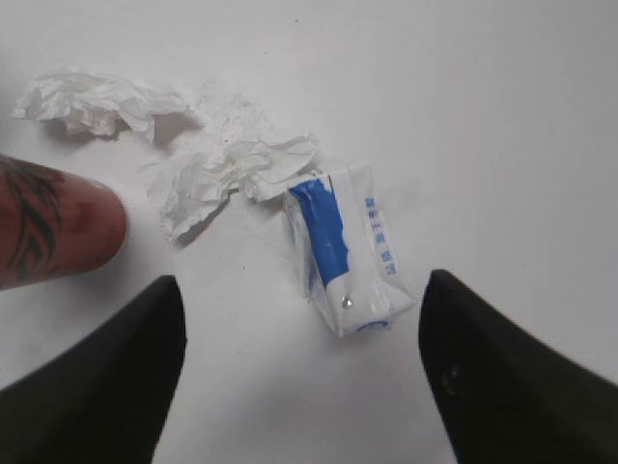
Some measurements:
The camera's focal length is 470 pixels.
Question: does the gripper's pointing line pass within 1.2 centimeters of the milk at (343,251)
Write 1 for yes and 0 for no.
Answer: 0

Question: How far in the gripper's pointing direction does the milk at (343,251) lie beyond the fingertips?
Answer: 6.5 centimeters

